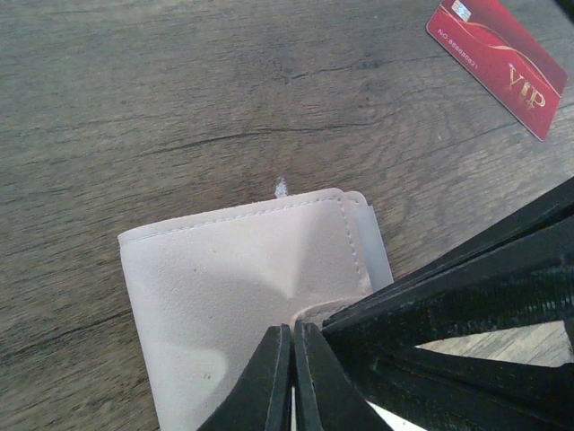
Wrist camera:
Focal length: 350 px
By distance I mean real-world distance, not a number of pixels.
d(pixel x=233, y=102, pixel x=145, y=133) ... 3.2 centimetres
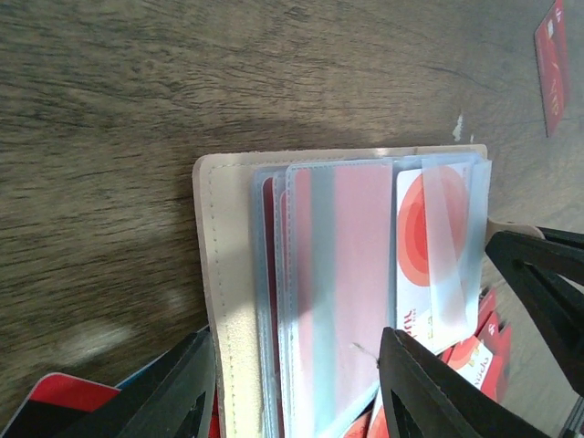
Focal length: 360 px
d(pixel x=441, y=290, pixel x=52, y=226) ... 15.0 centimetres
